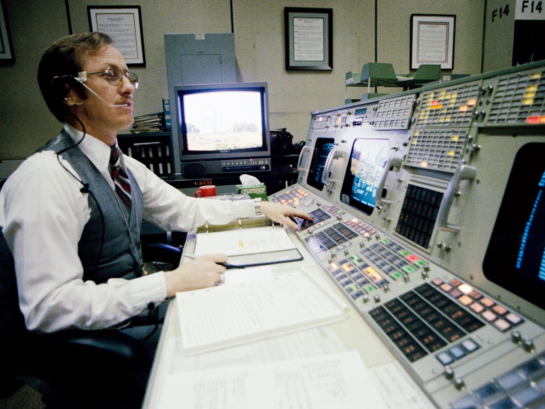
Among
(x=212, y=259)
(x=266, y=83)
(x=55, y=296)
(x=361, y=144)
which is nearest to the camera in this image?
(x=55, y=296)

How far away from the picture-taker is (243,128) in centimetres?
209

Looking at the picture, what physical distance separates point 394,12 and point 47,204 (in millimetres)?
3149

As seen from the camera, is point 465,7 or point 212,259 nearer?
point 212,259

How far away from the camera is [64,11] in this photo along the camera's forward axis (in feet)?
8.61

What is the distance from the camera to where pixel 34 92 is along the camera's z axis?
8.89 feet

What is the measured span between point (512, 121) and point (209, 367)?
73 centimetres

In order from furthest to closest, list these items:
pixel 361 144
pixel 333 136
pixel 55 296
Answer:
pixel 333 136 > pixel 361 144 > pixel 55 296

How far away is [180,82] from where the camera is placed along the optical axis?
235 centimetres

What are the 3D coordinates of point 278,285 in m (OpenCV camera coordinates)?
(0.01, 0.21, 0.83)

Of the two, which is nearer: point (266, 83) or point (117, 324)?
point (117, 324)

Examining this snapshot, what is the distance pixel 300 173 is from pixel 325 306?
4.04 ft

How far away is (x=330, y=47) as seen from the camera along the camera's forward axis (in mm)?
2844

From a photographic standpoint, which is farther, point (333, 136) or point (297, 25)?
point (297, 25)

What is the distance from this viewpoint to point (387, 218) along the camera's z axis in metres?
0.96

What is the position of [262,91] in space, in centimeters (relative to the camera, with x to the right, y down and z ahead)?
(-6, -70, 203)

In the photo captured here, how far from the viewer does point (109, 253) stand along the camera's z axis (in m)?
1.02

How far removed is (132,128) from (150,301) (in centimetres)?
189

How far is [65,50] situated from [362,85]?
6.26 ft

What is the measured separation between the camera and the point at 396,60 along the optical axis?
2966 mm

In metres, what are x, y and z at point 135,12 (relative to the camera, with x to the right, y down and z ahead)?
(-1.10, -1.54, 2.64)

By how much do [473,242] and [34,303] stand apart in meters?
0.98

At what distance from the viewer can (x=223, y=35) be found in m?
2.32
